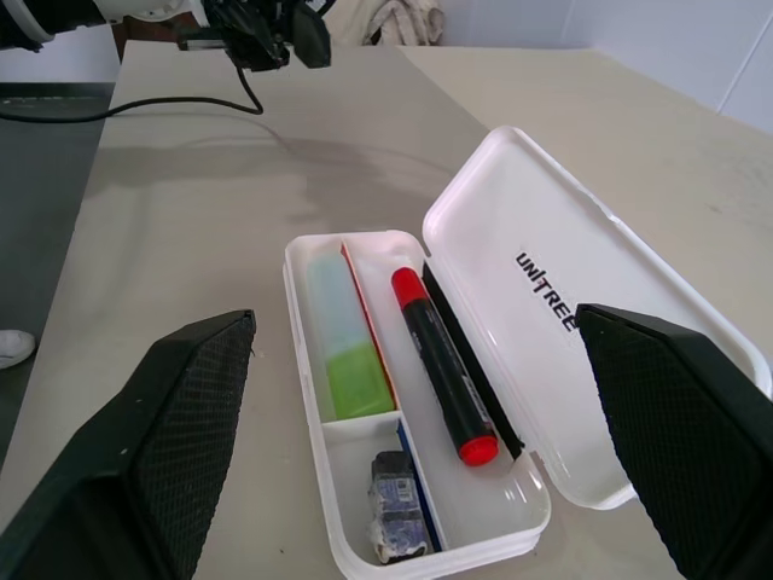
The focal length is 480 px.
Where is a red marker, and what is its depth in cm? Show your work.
Position in the image: (440, 366)
Endpoints: (427, 372), (460, 360)
Apparent size = sqrt((460 - 427)**2 + (372 - 360)**2) = 35 px
Physical size ~ 1.8 cm
Distance = focal length * physical size / apparent size = 480 * 1.8 / 35 = 24.7 cm
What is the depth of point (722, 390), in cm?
6.3
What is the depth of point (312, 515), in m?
0.201
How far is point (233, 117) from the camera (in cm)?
47.4
